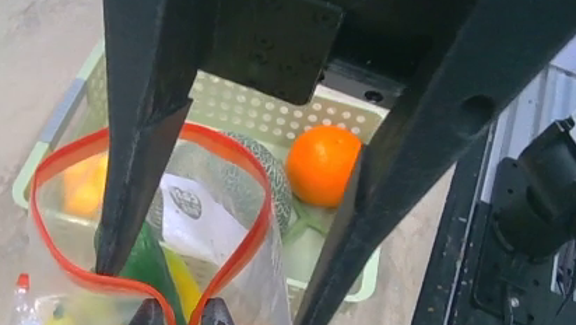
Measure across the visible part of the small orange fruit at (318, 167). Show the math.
True size ≈ 7.5 cm
Opposite edges: (306, 201), (334, 126)
Size in the image = √((334 − 306)² + (201 − 126)²) = 80 px
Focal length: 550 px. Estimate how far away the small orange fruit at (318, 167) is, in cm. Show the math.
Distance from the camera = focal length × true size / size in the image = 550 × 7.5 / 80 = 51.6 cm
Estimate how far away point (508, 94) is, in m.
0.110
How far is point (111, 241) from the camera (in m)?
0.149
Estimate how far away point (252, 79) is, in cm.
17.0
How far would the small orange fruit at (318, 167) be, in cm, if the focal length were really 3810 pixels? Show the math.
Distance from the camera = focal length × true size / size in the image = 3810 × 7.5 / 80 = 357.2 cm
